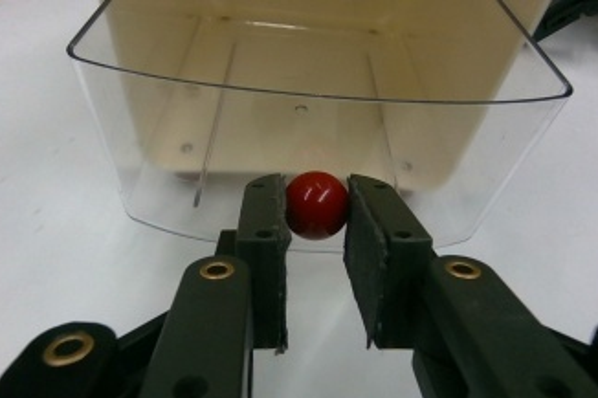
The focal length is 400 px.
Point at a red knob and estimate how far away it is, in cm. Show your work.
Location: (316, 204)
Opposite edges: (317, 171), (317, 239)
Size in the image = 239 - 171 = 68 px
Physical size ~ 1.9 cm
Depth = focal length * physical size / size in the image = 400 * 1.9 / 68 = 11.2 cm
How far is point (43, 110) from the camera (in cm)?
20.7
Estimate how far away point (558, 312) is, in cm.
15.5
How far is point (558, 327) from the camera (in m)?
0.150
